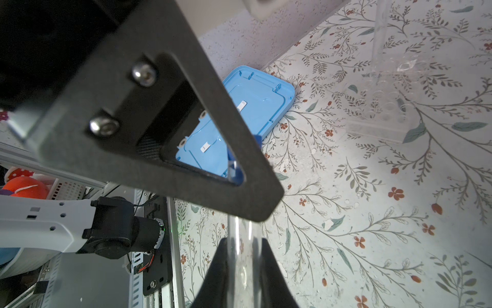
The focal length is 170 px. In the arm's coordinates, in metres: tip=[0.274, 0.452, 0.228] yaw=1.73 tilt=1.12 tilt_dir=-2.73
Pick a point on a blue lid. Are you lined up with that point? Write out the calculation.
Blue lid: pixel (262, 95)
Going straight down, the gripper lands at: (309, 262)
Gap right in the image ≈ -0.039 m
Gap up in the image ≈ 0.332 m
Image right, in the arm's axes = (cos(yaw), sin(yaw)) = (cos(1.73), sin(1.73)) = (-0.159, 0.987)
Image up, in the arm's axes = (-sin(yaw), cos(yaw)) = (-0.987, -0.159)
Move = gap right · image right + gap up · image up = -0.039 · (-0.159, 0.987) + 0.332 · (-0.987, -0.159) = (-0.321, -0.091) m
Target = tip + move = (0.274, 0.452) + (-0.321, -0.091) = (-0.047, 0.361) m
Distance to move = √((-0.321)² + (-0.091)²) = 0.334 m
Lined up (within 0.02 m)? 0.334 ≥ 0.02, so no
